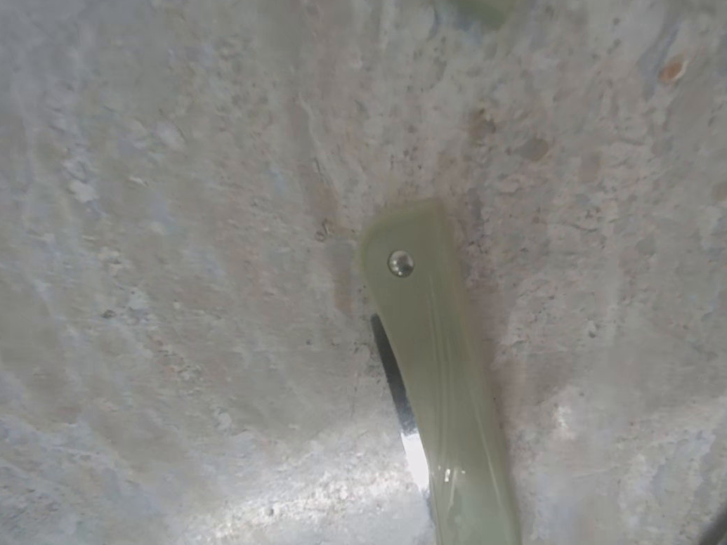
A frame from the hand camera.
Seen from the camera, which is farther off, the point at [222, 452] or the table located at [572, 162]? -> The point at [222, 452]
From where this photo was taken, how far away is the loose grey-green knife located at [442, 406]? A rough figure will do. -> Around 11 centimetres
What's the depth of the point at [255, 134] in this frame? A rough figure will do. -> Around 11 centimetres
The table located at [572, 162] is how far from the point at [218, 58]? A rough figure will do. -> Around 8 centimetres
